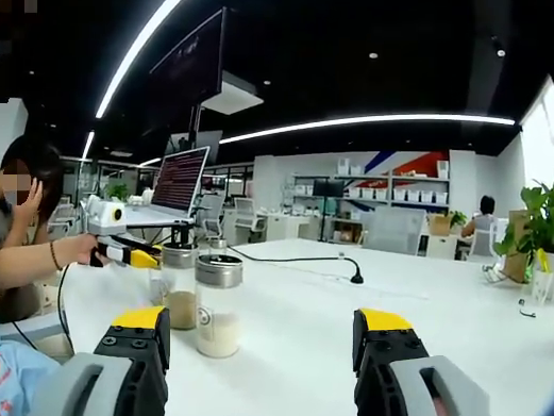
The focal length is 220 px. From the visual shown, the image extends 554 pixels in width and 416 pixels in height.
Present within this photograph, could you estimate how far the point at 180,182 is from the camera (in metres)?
0.736

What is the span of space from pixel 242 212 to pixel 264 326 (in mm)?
3809

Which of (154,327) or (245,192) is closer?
(154,327)

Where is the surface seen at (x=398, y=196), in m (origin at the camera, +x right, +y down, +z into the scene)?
(2.743, -0.265, 4.531)

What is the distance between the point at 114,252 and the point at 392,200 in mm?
5183

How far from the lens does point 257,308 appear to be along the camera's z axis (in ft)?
1.253

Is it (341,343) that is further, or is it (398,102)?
(398,102)

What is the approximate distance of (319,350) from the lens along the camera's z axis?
0.255 m

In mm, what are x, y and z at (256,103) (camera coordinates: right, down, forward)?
(-303, -1661, 3285)

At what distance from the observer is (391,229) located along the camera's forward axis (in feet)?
4.754

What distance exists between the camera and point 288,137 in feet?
17.498

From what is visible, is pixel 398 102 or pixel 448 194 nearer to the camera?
pixel 398 102

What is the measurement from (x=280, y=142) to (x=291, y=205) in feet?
5.618

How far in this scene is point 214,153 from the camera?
1.981 meters

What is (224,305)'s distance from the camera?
215 mm

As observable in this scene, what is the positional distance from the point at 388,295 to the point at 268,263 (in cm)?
39.6

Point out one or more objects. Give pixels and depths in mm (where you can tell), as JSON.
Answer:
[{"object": "seated person", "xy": [14, 222]}, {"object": "open laptop", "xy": [174, 188], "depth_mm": 751}, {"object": "brownish filling", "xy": [178, 296], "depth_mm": 257}]

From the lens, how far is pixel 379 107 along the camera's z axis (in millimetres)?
3455
